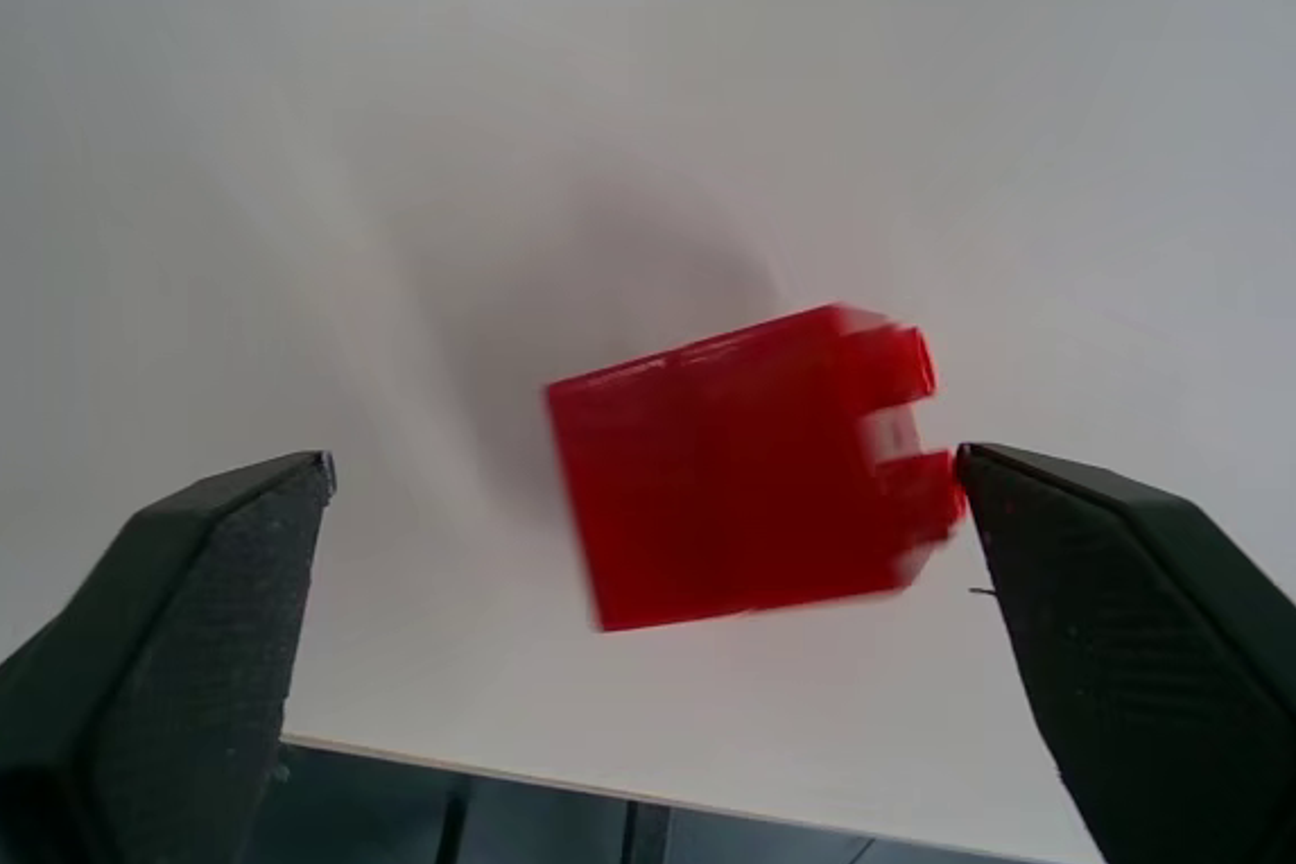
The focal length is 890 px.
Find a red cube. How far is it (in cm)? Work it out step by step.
Position in the image: (745, 467)
Opposite edges: (728, 336), (790, 603)
Apparent size = √((790 − 728)² + (603 − 336)²) = 274 px
Real size ≈ 3.2 cm
Distance from the camera = focal length × real size ÷ apparent size = 890 × 3.2 ÷ 274 = 10.4 cm
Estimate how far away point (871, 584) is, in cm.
10.1
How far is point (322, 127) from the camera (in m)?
0.14
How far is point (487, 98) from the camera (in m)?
0.14
